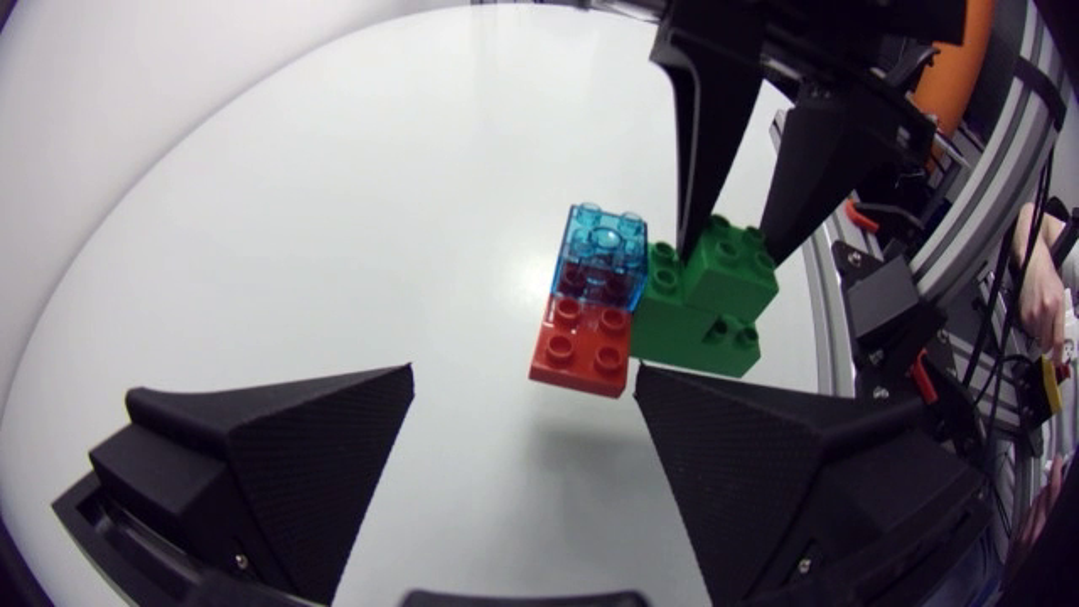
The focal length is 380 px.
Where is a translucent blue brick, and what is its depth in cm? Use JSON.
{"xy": [601, 272], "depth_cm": 12.6}
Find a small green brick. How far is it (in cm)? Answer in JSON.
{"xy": [732, 287], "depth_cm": 11.6}
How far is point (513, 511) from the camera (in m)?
0.17
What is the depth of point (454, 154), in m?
0.35
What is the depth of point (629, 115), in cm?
41.4
